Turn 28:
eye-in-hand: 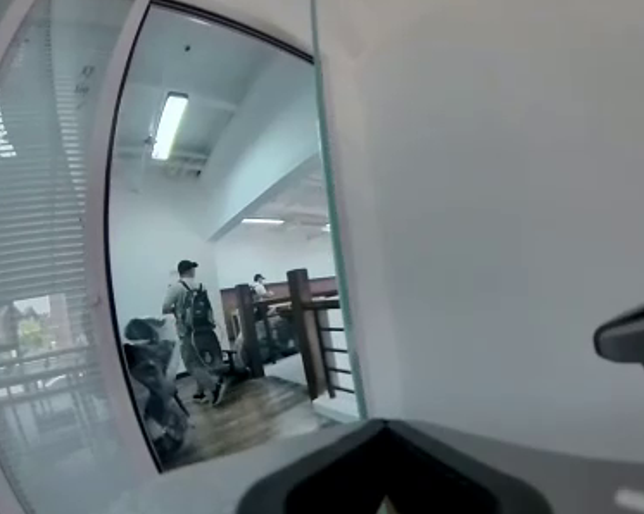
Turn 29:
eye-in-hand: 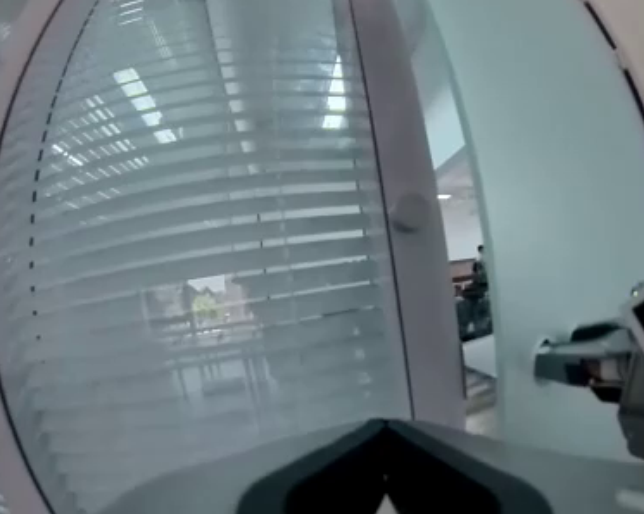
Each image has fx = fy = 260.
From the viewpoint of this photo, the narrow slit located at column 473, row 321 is 2.922 metres away.
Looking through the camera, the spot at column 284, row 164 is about 0.204 metres away.
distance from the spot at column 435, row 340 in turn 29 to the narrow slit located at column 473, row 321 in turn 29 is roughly 3.383 metres
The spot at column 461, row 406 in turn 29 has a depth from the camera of 0.190 metres.
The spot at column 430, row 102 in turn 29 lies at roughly 2.089 metres from the camera.
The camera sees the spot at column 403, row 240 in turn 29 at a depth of 0.205 metres.
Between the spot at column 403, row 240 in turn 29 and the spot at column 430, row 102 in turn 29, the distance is 2.512 metres.
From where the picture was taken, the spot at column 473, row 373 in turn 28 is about 0.902 metres away.
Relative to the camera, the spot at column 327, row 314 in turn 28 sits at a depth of 2.008 metres.
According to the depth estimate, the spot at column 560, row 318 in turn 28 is 0.659 metres from the camera.
